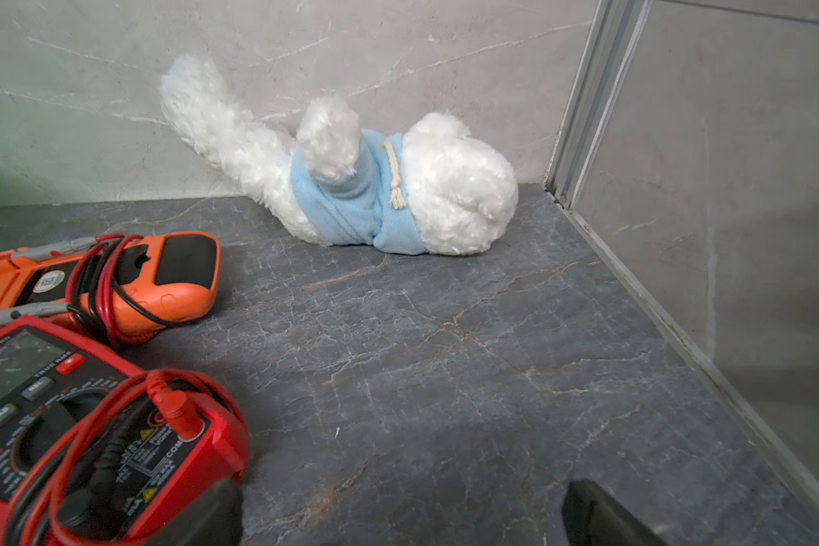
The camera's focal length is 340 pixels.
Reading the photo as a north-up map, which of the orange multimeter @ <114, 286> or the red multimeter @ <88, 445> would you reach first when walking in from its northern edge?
The orange multimeter.
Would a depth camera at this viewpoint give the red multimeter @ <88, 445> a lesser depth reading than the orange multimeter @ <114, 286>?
Yes.
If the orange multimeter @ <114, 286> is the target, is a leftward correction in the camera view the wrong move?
No.
